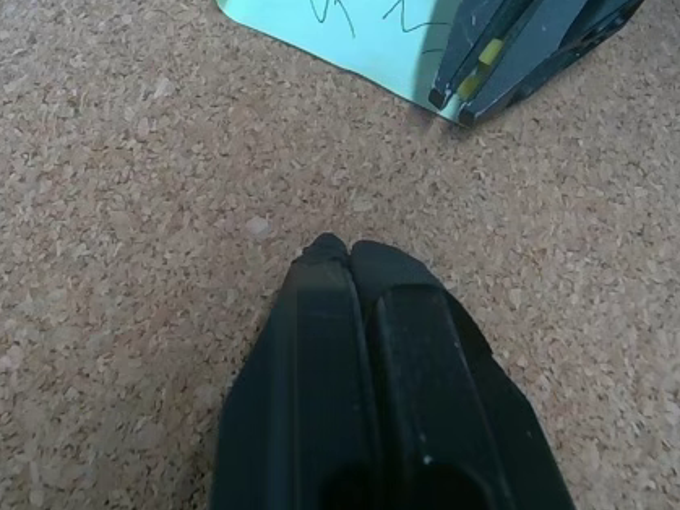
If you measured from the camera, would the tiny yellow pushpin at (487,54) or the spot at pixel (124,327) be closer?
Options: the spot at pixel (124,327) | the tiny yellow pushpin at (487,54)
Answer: the spot at pixel (124,327)
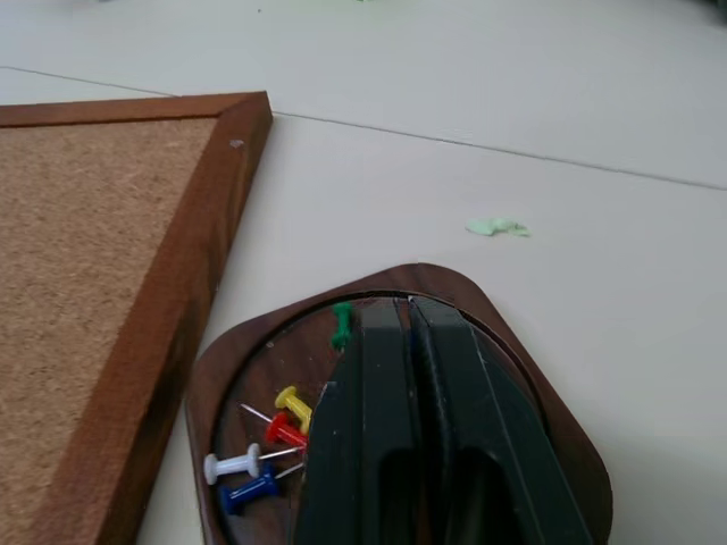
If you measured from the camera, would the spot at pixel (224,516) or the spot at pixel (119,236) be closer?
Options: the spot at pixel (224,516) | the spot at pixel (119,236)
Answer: the spot at pixel (224,516)
